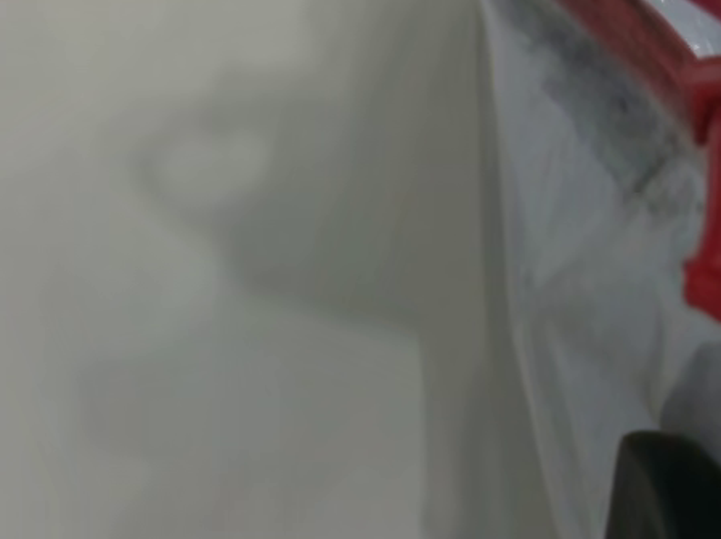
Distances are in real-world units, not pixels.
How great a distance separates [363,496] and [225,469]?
40mm

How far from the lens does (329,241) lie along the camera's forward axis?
1.002ft

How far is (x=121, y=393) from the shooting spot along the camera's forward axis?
0.287 meters

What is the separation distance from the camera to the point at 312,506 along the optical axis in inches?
10.48

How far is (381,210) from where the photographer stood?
0.309 metres

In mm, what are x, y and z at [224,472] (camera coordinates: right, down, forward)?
(-38, 57, 274)

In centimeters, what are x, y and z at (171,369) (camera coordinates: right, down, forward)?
(-5.6, 3.0, 29.0)

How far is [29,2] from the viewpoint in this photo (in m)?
0.349

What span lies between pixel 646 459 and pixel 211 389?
18.5cm

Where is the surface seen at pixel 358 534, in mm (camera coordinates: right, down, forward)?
(0, 71, 260)

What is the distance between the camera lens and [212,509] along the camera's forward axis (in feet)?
0.885

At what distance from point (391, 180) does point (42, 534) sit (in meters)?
0.148

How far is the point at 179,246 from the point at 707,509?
0.737ft

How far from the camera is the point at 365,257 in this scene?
30.2cm

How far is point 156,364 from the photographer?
0.955 feet

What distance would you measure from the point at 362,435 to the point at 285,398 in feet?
0.082

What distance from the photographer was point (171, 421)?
283 mm
